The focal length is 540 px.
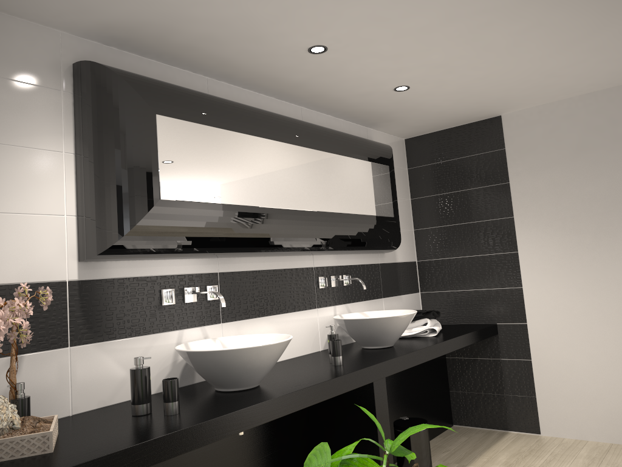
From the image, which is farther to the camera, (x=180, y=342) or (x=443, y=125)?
(x=443, y=125)

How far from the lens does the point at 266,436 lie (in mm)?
2843

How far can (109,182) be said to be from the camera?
2.32 metres

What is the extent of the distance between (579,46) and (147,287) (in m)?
2.73

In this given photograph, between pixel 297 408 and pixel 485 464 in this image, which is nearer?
pixel 297 408

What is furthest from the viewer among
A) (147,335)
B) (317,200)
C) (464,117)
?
(464,117)

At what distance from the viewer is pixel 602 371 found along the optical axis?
12.7 feet

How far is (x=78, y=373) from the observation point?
2285mm

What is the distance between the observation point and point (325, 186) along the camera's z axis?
343 centimetres

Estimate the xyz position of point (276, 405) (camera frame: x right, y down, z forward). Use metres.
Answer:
(-0.15, 0.80, 2.26)

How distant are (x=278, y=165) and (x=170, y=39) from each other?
895mm

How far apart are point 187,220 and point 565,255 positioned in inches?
116

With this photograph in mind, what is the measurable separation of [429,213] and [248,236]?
7.67 ft

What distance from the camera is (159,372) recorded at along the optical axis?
260 cm

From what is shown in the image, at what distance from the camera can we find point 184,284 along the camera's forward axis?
9.14 feet

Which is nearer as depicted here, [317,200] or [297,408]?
[297,408]

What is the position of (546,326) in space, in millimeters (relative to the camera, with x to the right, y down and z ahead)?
(1806, 844, 4121)

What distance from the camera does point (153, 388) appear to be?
8.41 feet

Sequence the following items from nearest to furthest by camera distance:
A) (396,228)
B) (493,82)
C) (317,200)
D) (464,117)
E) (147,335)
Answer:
(147,335) < (317,200) < (493,82) < (396,228) < (464,117)

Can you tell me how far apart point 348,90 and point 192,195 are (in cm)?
146

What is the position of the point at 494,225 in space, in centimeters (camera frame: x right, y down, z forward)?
(150, 8, 440)

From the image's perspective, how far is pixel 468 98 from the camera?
390 centimetres

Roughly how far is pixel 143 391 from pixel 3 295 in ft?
2.17
